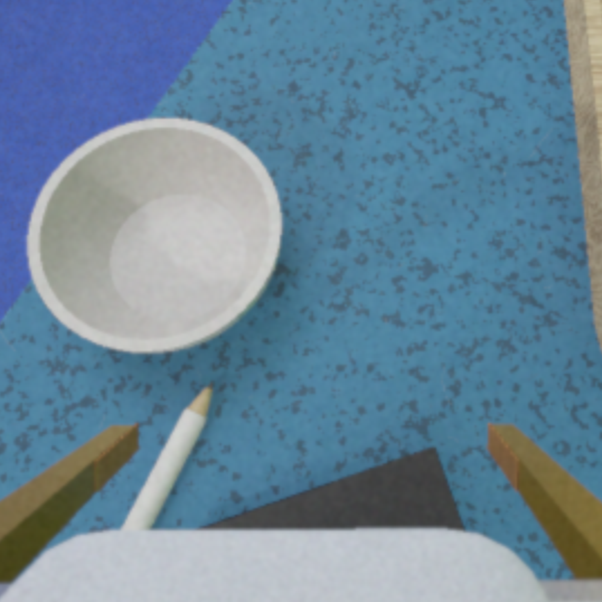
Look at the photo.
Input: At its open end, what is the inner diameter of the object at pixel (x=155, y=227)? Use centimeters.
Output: 8
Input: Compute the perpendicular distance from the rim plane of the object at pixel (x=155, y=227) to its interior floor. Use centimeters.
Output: 3
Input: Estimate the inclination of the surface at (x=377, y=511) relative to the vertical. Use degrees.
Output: 90
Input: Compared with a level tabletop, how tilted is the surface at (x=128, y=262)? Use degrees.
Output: 0
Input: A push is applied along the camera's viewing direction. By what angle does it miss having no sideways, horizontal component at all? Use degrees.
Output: 16
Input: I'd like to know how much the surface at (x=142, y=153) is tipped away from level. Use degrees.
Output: 71
